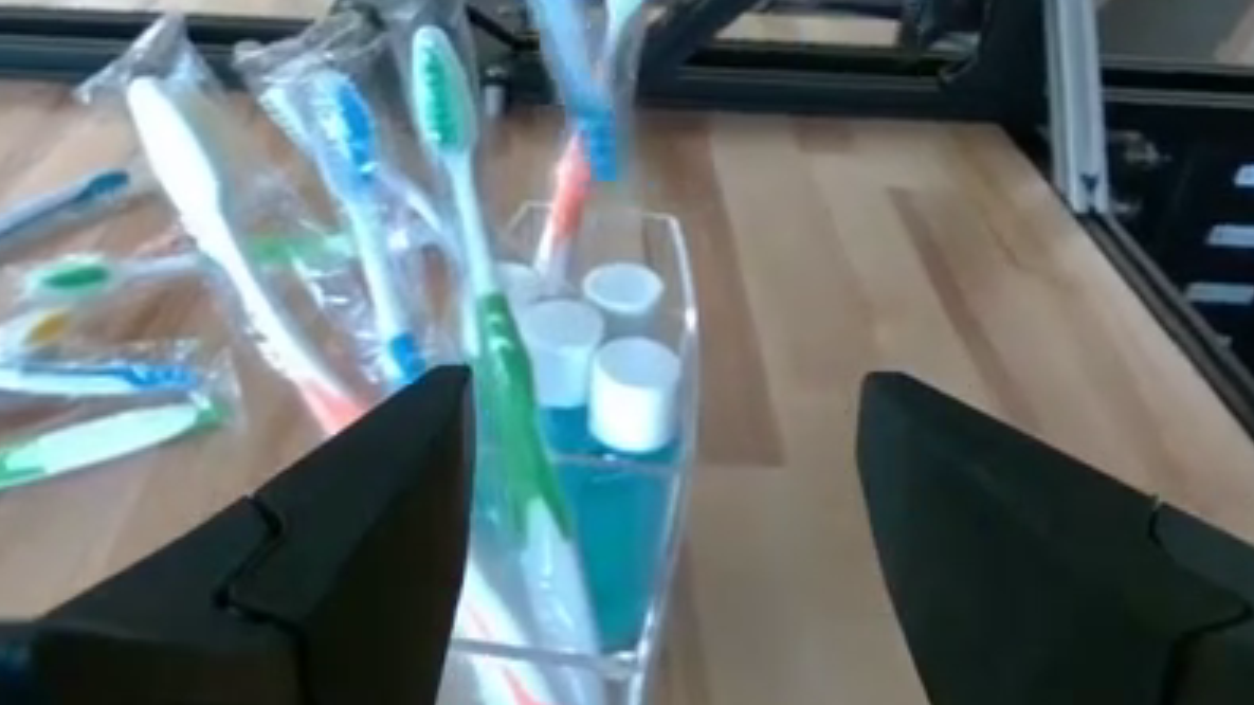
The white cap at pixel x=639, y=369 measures 2.1 centimetres across.
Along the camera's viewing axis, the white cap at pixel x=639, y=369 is 25.6 centimetres out.
